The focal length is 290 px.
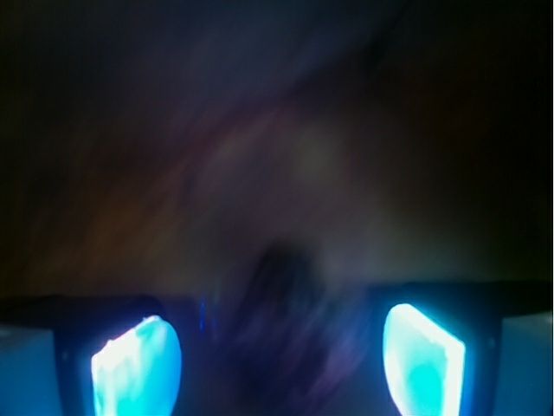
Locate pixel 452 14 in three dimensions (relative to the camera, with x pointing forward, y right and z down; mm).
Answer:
(90, 66, -69)

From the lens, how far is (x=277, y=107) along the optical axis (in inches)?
3.69

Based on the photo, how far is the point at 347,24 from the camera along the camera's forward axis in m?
0.095

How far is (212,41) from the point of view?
0.100 metres

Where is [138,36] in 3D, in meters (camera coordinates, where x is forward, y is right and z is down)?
(0.105, -0.048, -0.068)

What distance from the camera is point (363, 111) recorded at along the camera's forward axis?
3.56 inches

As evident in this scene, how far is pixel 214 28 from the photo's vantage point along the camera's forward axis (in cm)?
10.1

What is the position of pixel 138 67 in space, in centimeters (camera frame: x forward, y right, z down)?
(10.3, -4.6, -5.4)

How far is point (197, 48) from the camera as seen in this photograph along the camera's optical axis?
0.331 ft

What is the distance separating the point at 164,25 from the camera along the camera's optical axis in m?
0.104

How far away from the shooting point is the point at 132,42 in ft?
0.345

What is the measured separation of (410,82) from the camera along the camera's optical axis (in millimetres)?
90
